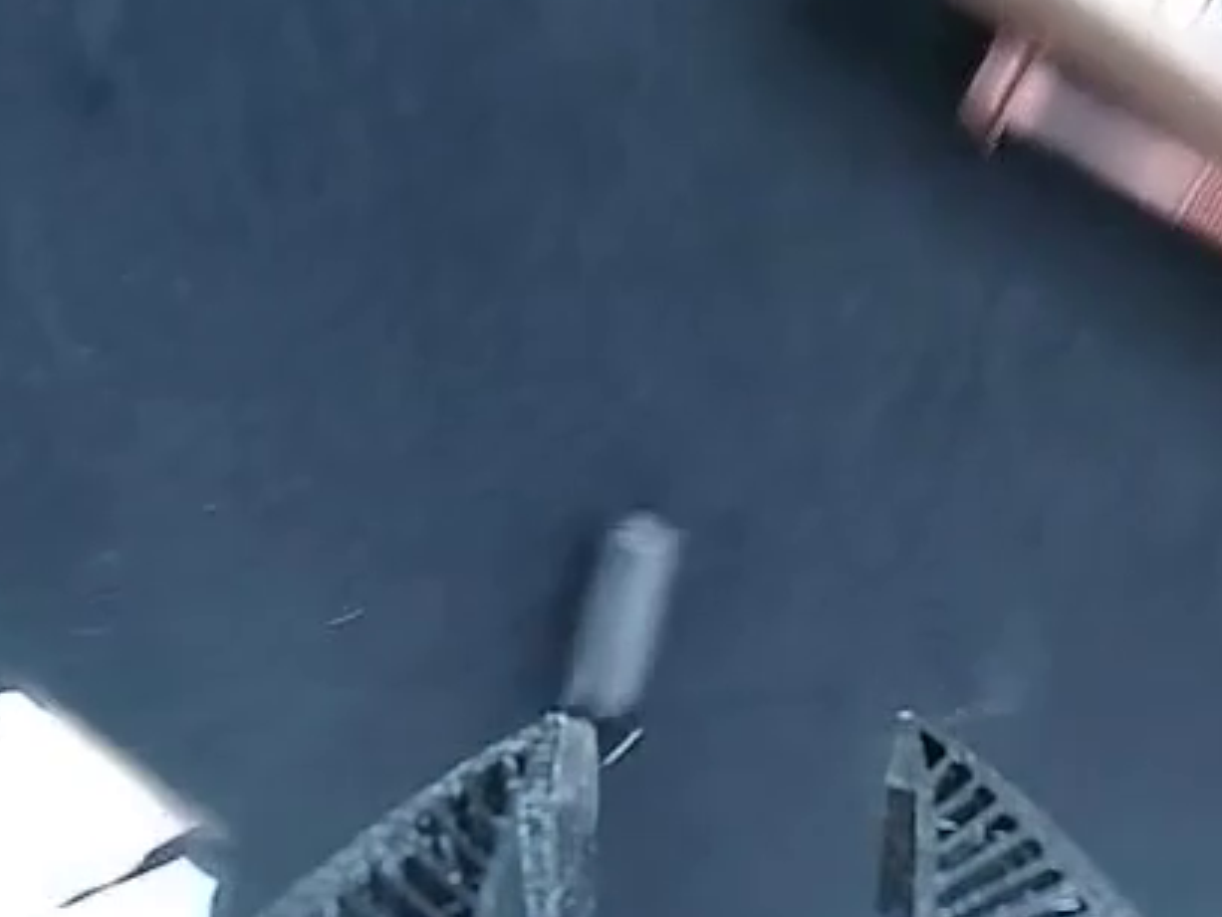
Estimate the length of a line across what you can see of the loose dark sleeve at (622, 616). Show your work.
Real span ≈ 1.8 cm
Edge pixels: (582, 606), (666, 628)
Span in the image = √((666 − 582)² + (628 − 606)²) = 87 px
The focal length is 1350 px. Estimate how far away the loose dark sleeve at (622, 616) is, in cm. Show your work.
Distance from the camera = focal length × real span / span in the image = 1350 × 1.8 / 87 = 27.9 cm
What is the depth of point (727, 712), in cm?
27.8
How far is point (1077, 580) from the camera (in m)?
0.27
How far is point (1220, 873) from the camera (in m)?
0.27
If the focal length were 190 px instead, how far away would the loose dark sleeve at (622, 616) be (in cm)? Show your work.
Distance from the camera = focal length × real span / span in the image = 190 × 1.8 / 87 = 3.9 cm
